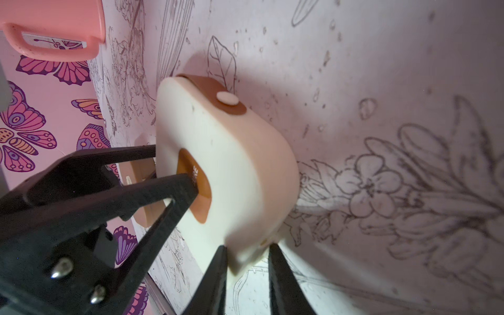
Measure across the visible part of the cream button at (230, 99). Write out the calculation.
Actual size ≈ 1.3 cm
Opposite edges: (216, 94), (238, 102)
Apparent size = √((238 - 216)² + (102 - 94)²) = 23 px
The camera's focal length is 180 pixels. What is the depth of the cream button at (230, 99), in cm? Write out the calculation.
Depth = focal length · actual size / apparent size = 180 · 1.3 / 23 = 10.2 cm
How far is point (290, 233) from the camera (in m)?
0.09
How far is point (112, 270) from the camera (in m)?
0.09
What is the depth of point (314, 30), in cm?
6.7
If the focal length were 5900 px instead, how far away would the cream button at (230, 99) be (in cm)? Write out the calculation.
Depth = focal length · actual size / apparent size = 5900 · 1.3 / 23 = 333.5 cm
